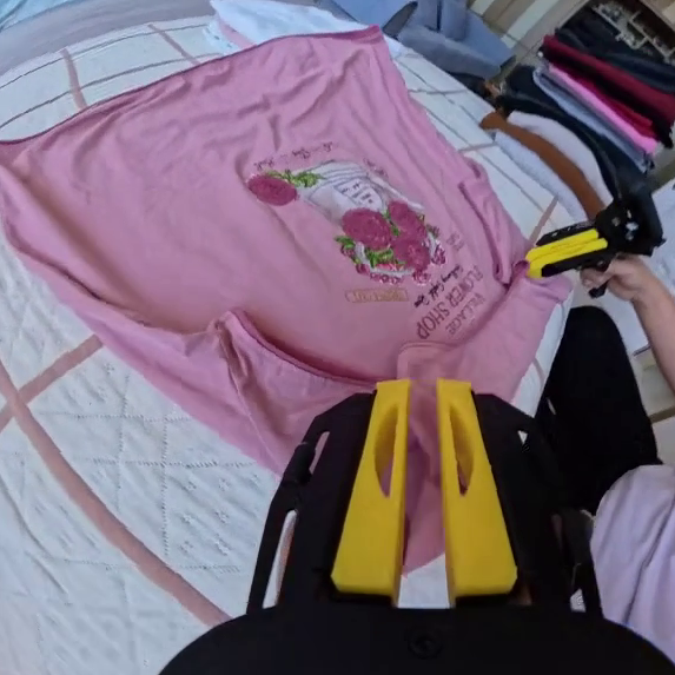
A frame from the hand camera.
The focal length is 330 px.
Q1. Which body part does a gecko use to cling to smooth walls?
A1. Its toe pads

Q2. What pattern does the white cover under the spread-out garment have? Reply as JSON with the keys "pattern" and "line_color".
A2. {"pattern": "large grid of crossing lines", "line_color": "pinkish brown"}

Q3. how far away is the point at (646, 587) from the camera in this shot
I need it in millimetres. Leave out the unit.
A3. 187

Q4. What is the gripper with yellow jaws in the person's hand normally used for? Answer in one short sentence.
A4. It is used to grasp and move objects.

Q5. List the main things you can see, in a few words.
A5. Pink shirt, quilted cover, two grippers, person, piled clothes

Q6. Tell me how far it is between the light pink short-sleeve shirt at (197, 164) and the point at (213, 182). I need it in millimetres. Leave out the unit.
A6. 33

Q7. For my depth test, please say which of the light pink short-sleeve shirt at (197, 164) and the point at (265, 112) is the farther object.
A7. point at (265, 112)

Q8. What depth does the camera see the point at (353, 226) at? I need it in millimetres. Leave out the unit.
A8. 311

